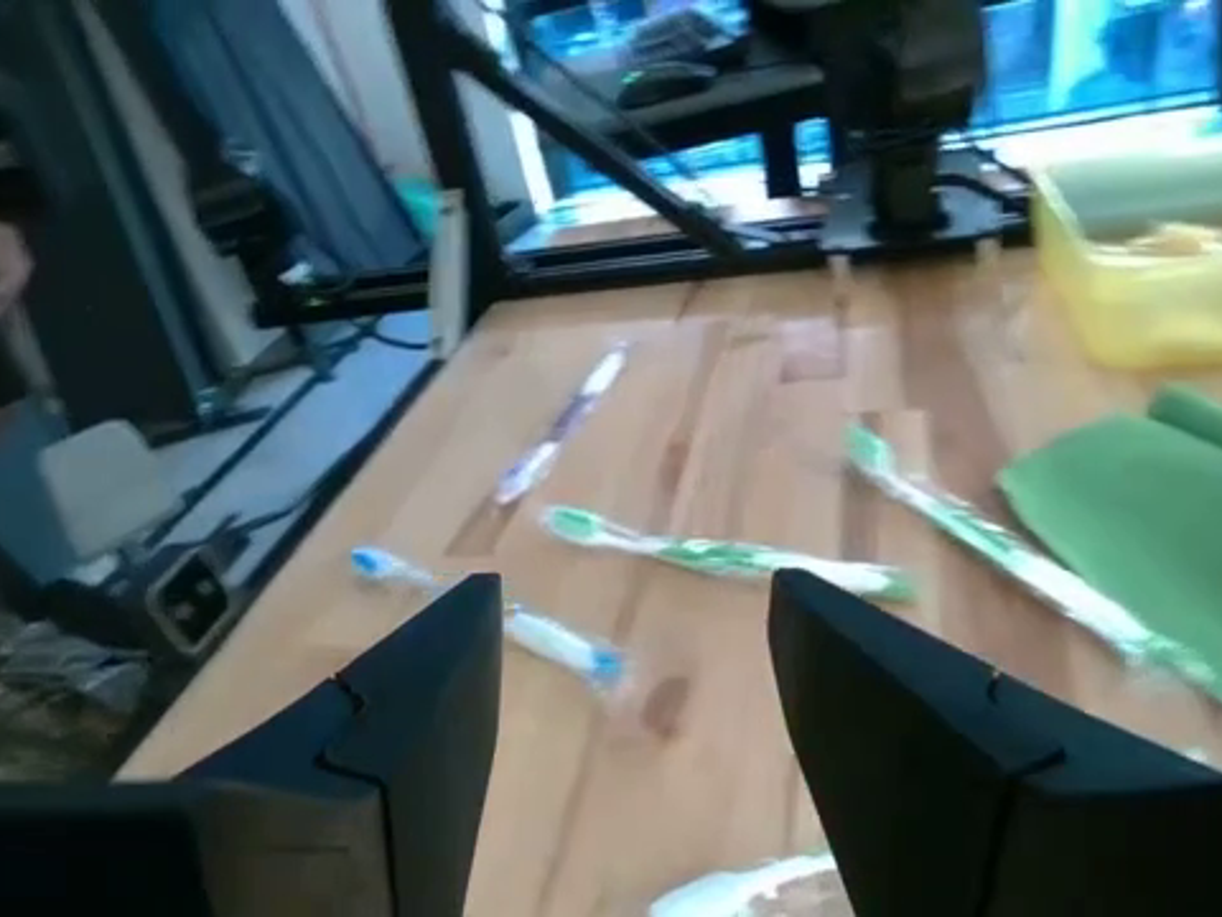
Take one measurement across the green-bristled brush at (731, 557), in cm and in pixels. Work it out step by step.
Actual size ≈ 19.3 cm
Edge pixels: (542, 522), (912, 592)
Apparent size = √((912 - 542)² + (592 - 522)²) = 377 px
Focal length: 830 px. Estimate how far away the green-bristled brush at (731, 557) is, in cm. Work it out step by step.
Distance = focal length × actual size / apparent size = 830 × 19.3 / 377 = 42.5 cm
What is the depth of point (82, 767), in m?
0.41
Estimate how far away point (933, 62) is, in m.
0.55
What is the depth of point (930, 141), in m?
0.60
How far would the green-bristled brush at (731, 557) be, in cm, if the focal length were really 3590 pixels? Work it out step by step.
Distance = focal length × actual size / apparent size = 3590 × 19.3 / 377 = 183.8 cm
